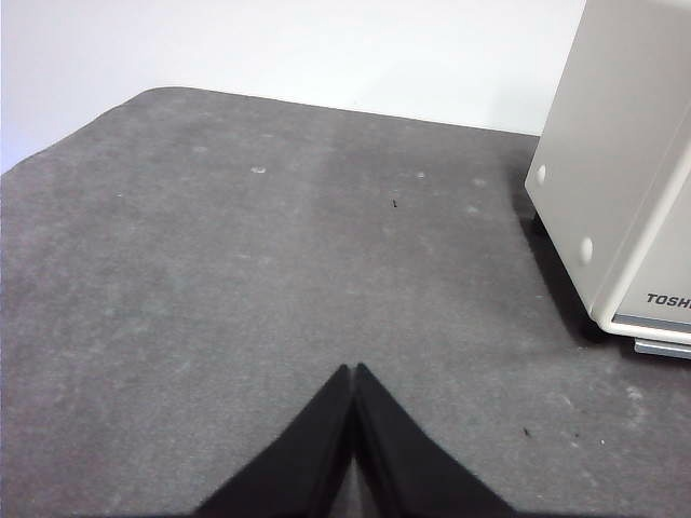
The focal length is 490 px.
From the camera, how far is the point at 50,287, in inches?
I'd estimate 12.4in.

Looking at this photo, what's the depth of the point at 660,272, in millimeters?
The depth is 279mm.

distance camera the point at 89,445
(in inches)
9.0in, roughly.

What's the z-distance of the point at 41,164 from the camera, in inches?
I'd say 17.9in.

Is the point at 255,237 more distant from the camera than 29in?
no

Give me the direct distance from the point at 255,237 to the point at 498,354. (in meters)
I get 0.205m.

